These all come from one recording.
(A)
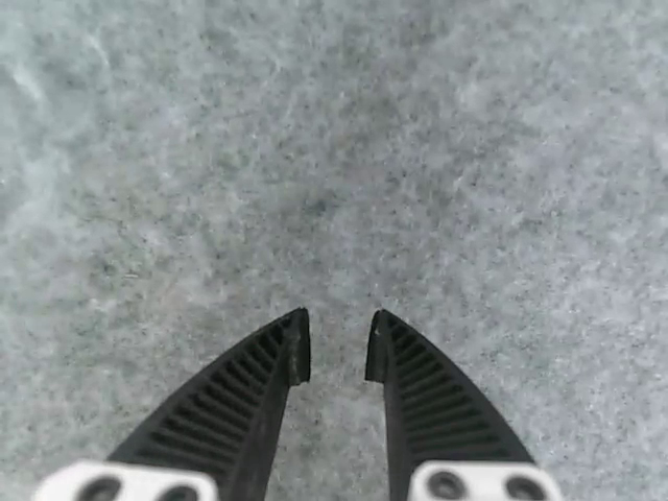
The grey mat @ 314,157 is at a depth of fourteen centimetres.
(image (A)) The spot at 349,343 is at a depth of fifteen centimetres.
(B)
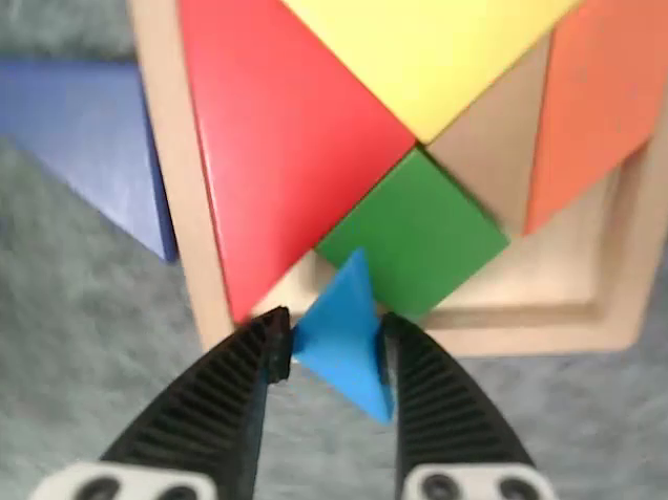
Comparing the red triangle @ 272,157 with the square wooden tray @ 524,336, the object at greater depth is the square wooden tray.
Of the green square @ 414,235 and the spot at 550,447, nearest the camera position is the green square @ 414,235.
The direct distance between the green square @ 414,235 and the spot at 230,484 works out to seven centimetres.
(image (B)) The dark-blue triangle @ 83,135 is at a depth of twelve centimetres.
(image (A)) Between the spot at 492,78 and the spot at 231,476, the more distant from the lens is the spot at 492,78.
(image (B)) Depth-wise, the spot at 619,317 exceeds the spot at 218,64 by three centimetres.
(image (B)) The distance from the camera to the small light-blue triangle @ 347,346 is twelve centimetres.
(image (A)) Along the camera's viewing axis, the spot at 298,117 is fourteen centimetres out.
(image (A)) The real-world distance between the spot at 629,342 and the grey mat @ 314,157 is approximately eleven centimetres.
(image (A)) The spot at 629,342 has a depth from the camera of fifteen centimetres.
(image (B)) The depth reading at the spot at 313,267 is fourteen centimetres.
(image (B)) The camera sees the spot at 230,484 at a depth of eight centimetres.
